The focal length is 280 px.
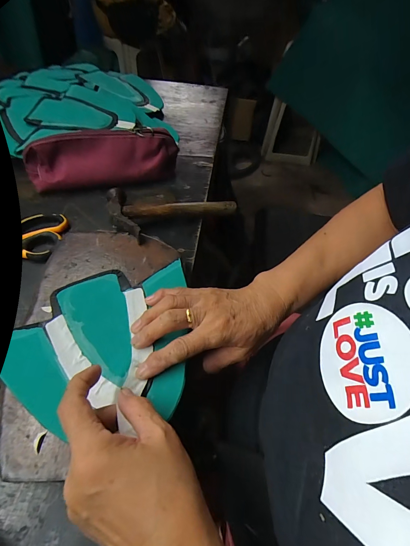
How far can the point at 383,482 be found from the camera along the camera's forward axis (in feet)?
0.437

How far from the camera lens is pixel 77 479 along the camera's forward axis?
0.168 metres

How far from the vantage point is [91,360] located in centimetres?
27.4

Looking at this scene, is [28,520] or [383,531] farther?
[28,520]

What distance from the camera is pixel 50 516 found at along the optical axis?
0.226 meters

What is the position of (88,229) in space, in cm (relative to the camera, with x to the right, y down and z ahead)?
(-17.3, -6.5, 42.2)

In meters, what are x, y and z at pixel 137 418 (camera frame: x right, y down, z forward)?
(-0.050, 0.108, 0.210)

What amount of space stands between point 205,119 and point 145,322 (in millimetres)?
510

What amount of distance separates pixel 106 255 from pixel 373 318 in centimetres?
30.2

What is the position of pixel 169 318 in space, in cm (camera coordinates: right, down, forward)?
(-3.3, 4.2, 26.3)

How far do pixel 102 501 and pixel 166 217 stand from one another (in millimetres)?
326

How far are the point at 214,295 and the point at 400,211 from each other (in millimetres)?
227

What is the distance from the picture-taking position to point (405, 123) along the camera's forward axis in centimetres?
159.4

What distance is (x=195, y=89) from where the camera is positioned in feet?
2.298

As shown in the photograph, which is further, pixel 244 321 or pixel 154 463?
pixel 244 321

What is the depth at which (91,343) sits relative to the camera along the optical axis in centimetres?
28.6

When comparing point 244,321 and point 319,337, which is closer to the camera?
point 319,337

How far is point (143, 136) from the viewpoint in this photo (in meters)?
0.441

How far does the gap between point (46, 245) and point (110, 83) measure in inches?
17.93

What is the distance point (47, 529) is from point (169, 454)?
0.430 ft

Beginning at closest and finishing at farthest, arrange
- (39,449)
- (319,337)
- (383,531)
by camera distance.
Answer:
(383,531), (319,337), (39,449)

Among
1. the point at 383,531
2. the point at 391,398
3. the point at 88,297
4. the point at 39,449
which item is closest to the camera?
the point at 383,531

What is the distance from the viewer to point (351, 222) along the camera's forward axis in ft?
1.094
